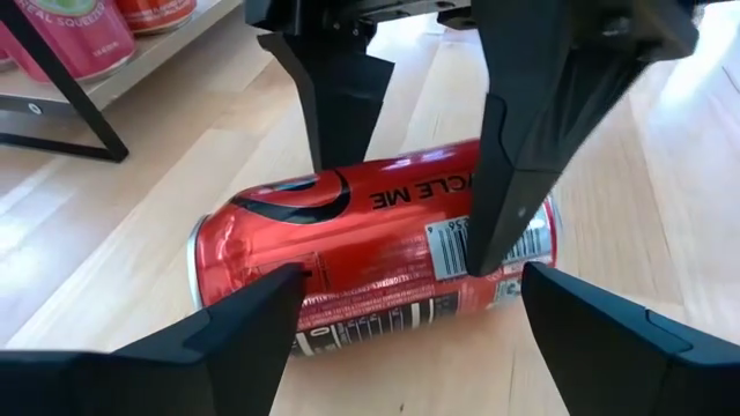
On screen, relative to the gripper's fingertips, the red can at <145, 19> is higher.
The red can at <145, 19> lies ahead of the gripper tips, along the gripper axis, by 17.8 centimeters.
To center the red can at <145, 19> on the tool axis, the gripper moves 16.3 centimeters to the left and 9.2 centimeters up.
